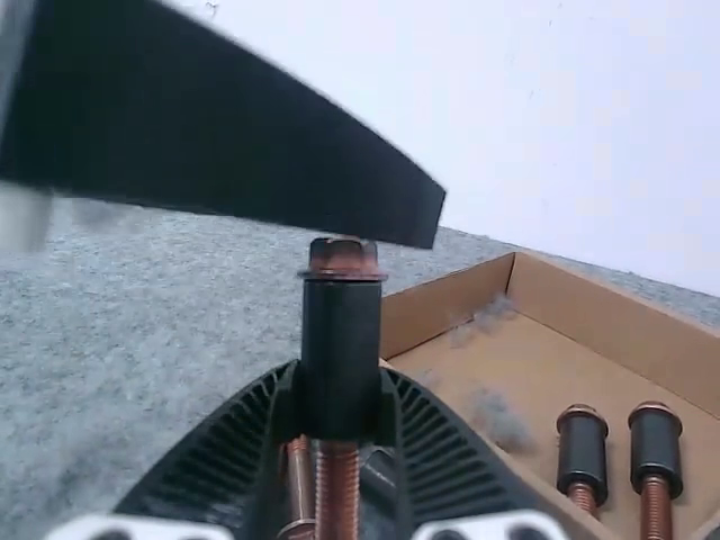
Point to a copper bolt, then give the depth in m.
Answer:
(342, 258), 0.111 m

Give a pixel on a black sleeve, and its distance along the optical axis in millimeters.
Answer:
[340, 338], 111 millimeters

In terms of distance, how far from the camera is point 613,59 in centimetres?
36.9

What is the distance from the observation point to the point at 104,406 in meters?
0.238

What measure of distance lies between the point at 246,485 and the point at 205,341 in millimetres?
222

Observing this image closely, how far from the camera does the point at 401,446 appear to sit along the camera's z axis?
9.4 centimetres

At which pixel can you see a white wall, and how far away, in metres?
(541,101), 0.404 metres

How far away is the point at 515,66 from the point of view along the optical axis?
1.330 feet

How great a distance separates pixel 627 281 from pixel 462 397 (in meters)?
0.216

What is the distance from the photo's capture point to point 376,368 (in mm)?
116

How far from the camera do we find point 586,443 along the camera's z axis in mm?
213

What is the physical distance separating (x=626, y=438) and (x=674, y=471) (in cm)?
4.1

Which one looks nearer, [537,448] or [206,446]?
[206,446]

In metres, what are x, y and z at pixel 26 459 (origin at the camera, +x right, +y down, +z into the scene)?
(-0.141, 0.077, 0.206)

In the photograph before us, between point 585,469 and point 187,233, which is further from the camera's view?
point 187,233

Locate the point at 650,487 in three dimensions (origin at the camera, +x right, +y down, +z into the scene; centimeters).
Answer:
(11.1, 8.6, 20.2)

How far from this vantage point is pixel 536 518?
0.074 m

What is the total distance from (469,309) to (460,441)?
24.0 cm

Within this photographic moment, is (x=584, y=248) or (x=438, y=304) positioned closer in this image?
(x=438, y=304)

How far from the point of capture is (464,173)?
46.0 centimetres
